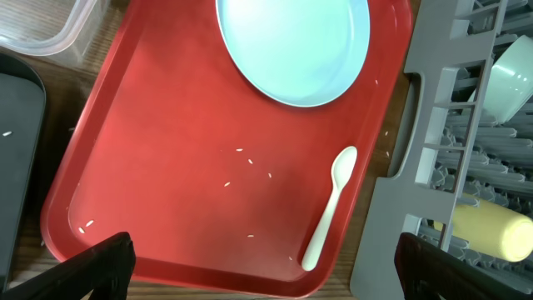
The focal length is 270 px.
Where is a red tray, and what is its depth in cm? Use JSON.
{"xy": [176, 112], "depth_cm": 24.8}
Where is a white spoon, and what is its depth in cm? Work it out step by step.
Location: (345, 161)
Endpoints: (304, 269), (350, 146)
Size in the image = sqrt((350 - 304)**2 + (269 - 146)**2) = 131 px
True size ~ 15.8 cm
Depth = focal length * true size / size in the image = 270 * 15.8 / 131 = 32.6 cm
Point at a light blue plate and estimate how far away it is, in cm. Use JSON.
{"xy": [296, 40], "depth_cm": 29.6}
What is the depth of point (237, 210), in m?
0.28
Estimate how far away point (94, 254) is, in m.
0.07
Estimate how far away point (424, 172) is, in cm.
32.9
